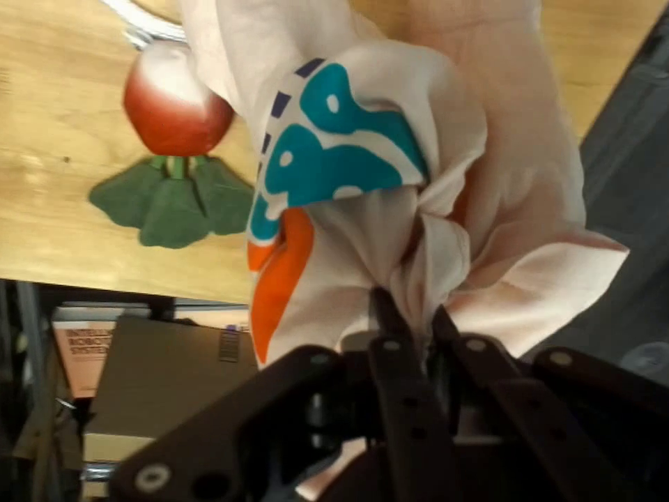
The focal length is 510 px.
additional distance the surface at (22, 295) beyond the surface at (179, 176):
35.4 in
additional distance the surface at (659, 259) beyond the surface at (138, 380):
33.1 in
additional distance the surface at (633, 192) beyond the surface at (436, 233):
55.0 in
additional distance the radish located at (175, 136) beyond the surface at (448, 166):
10.0 in
